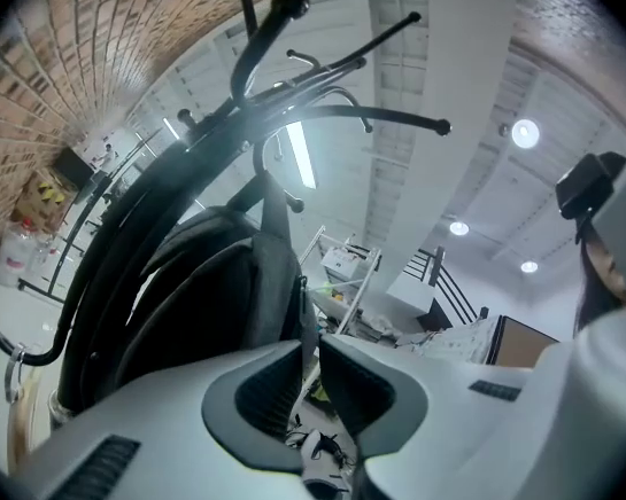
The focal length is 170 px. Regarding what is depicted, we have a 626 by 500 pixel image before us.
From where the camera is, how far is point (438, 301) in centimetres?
340.0

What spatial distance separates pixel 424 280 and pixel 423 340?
1.882 meters

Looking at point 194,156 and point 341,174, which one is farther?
point 341,174

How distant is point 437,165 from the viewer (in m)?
1.060

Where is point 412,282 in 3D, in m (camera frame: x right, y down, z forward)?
(2.260, 0.727, 3.575)

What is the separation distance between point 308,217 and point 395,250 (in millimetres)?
2058

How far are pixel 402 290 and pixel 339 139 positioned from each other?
324.8 centimetres

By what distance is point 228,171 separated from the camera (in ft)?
11.862

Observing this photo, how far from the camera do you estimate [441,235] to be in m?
3.911

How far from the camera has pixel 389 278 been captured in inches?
119.83

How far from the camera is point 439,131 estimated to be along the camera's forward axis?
15.9 cm

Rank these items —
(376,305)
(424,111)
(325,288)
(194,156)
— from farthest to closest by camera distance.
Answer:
1. (376,305)
2. (325,288)
3. (424,111)
4. (194,156)

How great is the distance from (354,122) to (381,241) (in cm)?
206.5

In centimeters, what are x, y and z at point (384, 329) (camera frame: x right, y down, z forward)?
(190.1, 211.0, 416.0)

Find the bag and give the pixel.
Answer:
(203, 297)

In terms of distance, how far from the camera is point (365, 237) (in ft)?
10.548

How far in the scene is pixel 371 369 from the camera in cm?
6.0

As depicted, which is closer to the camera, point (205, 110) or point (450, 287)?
point (205, 110)
